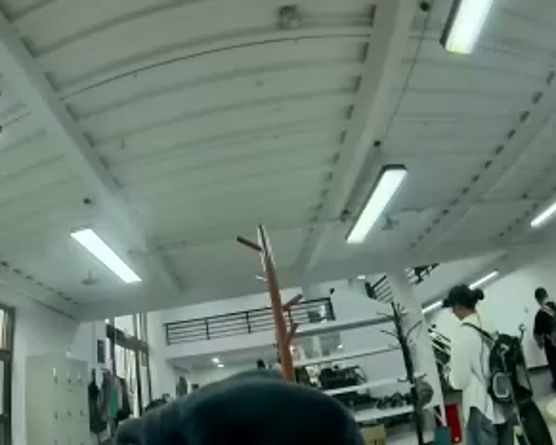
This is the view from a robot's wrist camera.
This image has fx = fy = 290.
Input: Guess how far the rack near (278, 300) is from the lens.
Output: Depth: 35.0 inches.
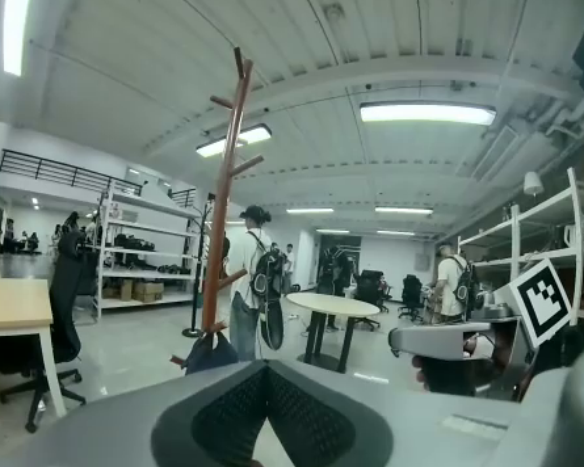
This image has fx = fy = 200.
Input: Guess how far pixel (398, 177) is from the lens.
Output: Depth: 143.2 inches.
